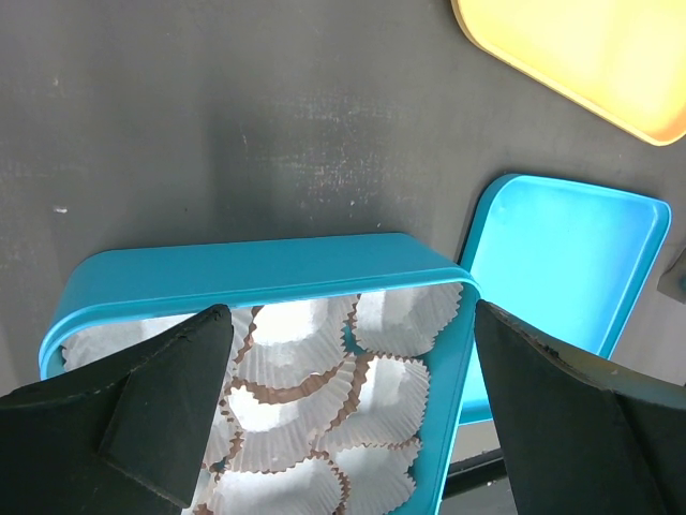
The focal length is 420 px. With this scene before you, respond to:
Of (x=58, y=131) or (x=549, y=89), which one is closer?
(x=58, y=131)

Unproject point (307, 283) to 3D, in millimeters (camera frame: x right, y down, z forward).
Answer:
(-16, 10, 165)

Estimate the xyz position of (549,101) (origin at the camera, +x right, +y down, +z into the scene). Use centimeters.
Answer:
(11.7, -9.2, 24.2)

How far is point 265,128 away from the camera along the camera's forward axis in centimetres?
18.6

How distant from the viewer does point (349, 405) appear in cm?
22.6

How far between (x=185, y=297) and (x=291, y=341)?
0.270ft

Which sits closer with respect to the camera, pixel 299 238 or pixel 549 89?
pixel 299 238

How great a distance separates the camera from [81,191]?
168 millimetres

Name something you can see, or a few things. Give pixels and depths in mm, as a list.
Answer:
- teal tin [257,263]: 179 mm

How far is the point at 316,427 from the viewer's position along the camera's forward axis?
0.748ft

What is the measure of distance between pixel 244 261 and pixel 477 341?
100 millimetres

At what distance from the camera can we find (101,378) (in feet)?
0.267

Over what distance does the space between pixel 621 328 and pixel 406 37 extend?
30.4 centimetres

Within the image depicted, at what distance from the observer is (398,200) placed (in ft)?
0.745

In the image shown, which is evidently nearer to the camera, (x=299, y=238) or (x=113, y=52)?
(x=113, y=52)

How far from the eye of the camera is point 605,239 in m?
0.310

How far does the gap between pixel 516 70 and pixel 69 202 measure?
227 mm

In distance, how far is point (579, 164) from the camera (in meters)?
0.272
